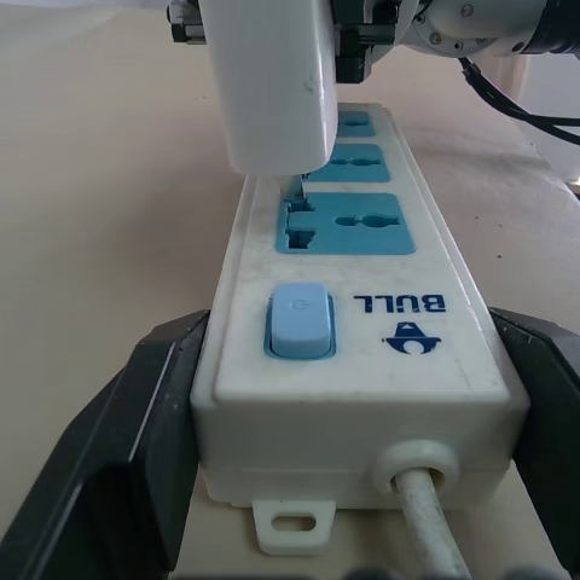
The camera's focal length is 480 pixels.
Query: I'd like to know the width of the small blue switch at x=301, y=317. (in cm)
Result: Around 1.1 cm across.
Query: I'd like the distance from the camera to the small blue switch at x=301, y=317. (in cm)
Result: 8.8 cm from the camera.
